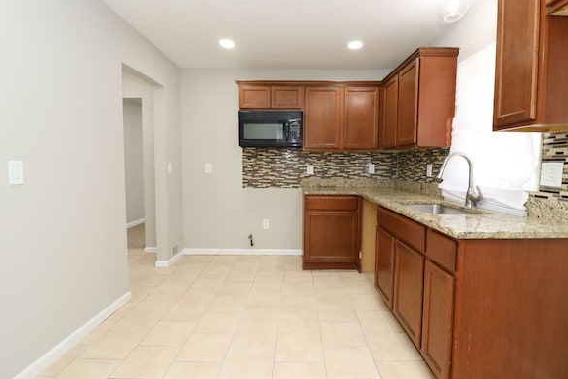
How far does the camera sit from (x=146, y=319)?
222 cm

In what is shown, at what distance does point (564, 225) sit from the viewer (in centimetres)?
133

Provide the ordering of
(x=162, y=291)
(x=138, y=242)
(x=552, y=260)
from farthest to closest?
(x=138, y=242) > (x=162, y=291) > (x=552, y=260)

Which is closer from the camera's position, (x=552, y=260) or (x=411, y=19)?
(x=552, y=260)

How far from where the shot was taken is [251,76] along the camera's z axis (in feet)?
11.7

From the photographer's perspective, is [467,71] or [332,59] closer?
[467,71]

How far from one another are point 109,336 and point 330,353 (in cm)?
149

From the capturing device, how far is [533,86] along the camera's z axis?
118 cm

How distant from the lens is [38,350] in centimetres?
165

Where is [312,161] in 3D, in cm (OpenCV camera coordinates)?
(36, -36, 364)

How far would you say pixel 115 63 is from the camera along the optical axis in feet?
7.66

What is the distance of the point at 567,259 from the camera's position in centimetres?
123

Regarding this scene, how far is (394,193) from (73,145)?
2.71 meters

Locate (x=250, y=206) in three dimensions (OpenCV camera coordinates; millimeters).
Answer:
(-421, 214, 3728)

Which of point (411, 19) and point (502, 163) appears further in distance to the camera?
point (411, 19)

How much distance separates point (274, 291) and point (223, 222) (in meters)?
1.38

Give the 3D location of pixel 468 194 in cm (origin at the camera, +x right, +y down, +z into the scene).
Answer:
(128, 3, 195)

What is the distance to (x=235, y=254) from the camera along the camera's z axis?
3762 millimetres

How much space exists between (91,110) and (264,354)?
2.00 m

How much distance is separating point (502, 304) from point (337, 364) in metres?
0.94

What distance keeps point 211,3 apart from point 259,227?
245cm

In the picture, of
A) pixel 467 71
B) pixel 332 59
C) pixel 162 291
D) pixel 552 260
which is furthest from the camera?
pixel 332 59

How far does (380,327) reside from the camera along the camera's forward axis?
2.05m
